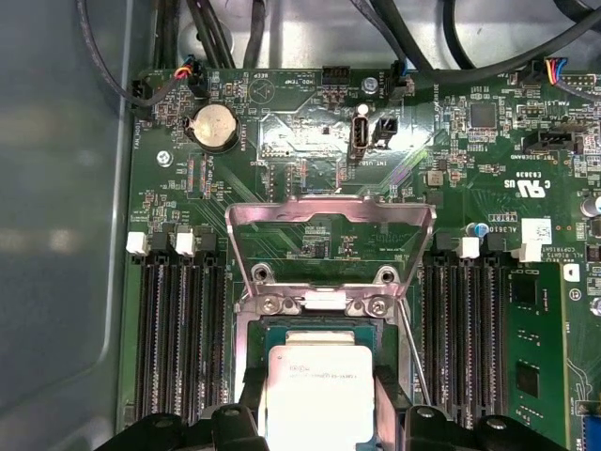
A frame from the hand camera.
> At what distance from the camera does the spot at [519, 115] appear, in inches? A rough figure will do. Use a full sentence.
The spot at [519, 115] appears at a camera distance of 7in.
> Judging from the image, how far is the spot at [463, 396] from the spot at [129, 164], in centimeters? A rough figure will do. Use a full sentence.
A straight line from the spot at [463, 396] to the spot at [129, 164] would be 18cm long.
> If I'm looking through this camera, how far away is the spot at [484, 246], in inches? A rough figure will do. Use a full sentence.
The distance between the lens and the spot at [484, 246] is 6in.
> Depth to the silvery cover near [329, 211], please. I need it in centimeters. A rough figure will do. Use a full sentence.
The silvery cover near [329, 211] is at a depth of 17cm.
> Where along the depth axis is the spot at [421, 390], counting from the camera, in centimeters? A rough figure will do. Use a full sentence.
Measured from the camera, the spot at [421, 390] is 16cm away.
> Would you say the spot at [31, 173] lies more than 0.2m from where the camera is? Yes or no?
No
